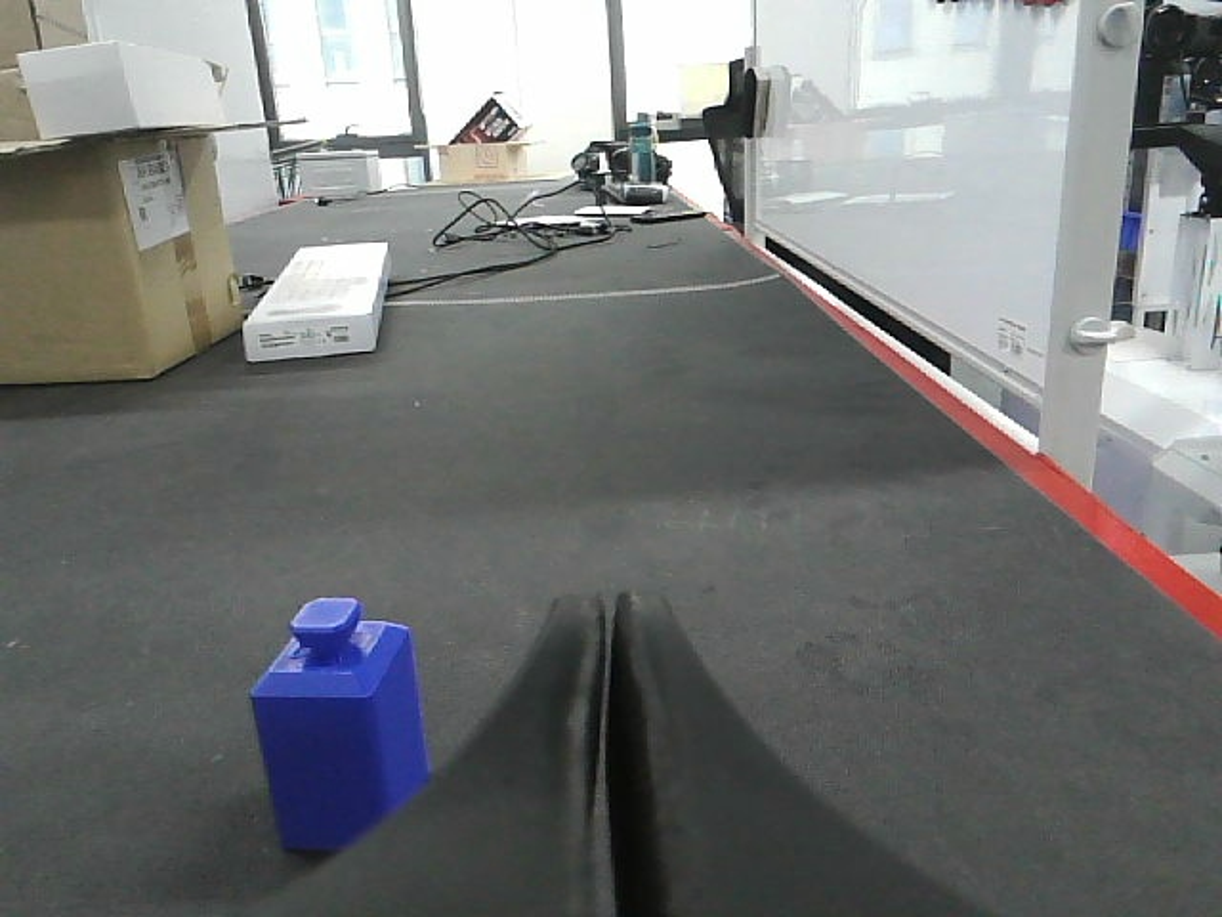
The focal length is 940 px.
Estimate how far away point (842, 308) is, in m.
1.166
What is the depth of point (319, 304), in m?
1.123
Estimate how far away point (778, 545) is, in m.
0.574
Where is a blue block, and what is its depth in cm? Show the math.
Position in the image: (337, 698)
Opposite edges: (257, 733), (420, 711)
Apparent size = √((420 − 257)² + (733 − 711)²) = 164 px
True size ≈ 6.0 cm
Depth = focal length × true size / apparent size = 940 × 6.0 / 164 = 34.4 cm
